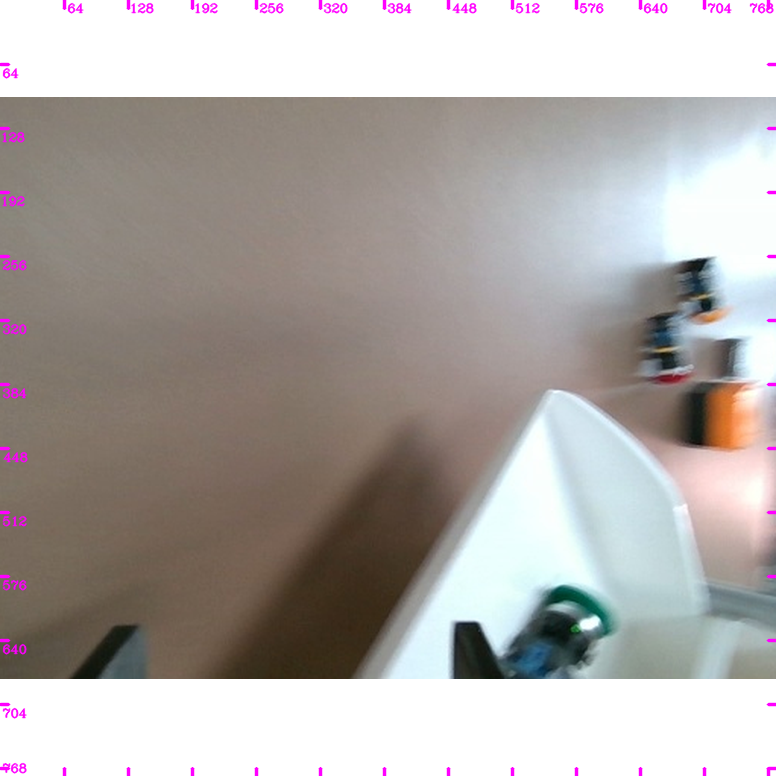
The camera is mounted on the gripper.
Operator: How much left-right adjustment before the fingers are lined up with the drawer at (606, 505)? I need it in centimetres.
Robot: 18.7 cm right
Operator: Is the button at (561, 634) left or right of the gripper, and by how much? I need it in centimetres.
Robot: 14.3 cm right
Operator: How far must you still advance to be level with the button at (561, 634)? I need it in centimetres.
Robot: About 17.6 cm
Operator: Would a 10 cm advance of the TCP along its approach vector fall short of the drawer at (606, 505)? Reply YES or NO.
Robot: YES
